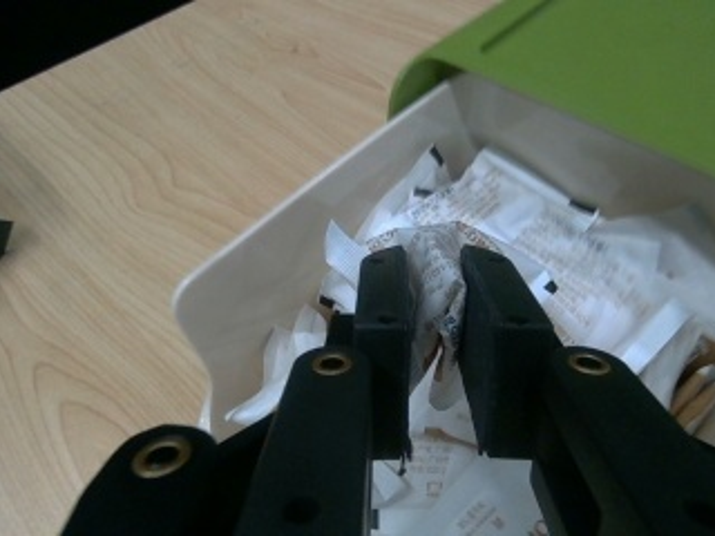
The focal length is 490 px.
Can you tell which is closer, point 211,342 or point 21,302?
point 211,342

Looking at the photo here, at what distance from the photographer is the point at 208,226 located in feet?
0.961

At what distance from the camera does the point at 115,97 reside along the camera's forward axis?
37.8 centimetres

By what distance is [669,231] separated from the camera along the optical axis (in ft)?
0.490

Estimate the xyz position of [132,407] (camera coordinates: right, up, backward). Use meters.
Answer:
(-0.103, -0.065, -0.228)

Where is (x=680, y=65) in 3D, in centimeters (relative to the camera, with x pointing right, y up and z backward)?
(10.3, 6.4, -14.8)

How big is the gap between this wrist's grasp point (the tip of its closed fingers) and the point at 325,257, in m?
0.060

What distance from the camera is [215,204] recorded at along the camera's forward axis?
303 millimetres

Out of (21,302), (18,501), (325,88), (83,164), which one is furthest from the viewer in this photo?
(325,88)

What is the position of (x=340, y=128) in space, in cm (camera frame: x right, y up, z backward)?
(-1.1, 9.7, -34.0)

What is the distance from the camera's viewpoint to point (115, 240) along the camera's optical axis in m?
0.291

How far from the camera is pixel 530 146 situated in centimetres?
17.6

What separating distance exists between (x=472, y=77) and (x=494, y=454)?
0.414 feet

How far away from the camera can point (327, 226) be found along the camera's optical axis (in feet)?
0.522

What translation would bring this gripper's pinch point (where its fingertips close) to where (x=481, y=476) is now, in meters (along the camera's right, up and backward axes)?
(0.019, -0.049, -0.020)

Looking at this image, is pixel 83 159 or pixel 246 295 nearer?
pixel 246 295

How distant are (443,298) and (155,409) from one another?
0.179 meters

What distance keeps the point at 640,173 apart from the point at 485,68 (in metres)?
0.060

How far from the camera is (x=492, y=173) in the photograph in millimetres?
178

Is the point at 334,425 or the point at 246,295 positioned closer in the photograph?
the point at 334,425

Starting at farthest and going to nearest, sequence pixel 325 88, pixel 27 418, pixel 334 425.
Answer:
pixel 325 88 → pixel 27 418 → pixel 334 425

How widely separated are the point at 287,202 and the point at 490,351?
0.268ft

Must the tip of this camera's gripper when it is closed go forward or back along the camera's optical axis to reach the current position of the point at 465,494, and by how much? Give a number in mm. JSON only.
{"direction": "forward", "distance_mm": 20}

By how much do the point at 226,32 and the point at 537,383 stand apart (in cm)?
43.9

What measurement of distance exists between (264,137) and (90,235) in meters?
0.126

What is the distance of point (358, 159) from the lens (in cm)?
15.3

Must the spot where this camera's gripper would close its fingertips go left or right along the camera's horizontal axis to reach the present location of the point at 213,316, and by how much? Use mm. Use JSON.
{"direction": "left", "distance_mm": 56}
